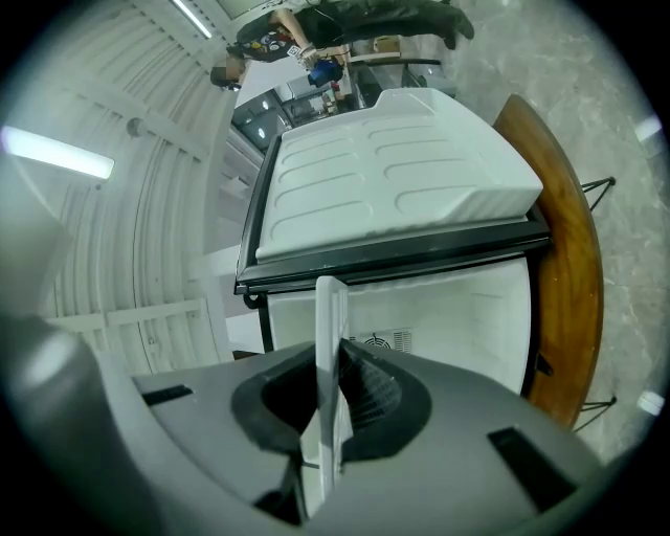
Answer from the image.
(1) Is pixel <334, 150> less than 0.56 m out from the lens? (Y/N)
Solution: Y
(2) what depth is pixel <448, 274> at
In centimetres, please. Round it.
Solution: 19
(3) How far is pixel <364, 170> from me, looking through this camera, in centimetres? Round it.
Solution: 22
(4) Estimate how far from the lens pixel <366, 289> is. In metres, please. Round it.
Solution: 0.22
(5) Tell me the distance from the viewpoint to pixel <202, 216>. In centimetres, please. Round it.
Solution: 142
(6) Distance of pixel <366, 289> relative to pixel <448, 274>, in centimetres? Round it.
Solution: 12
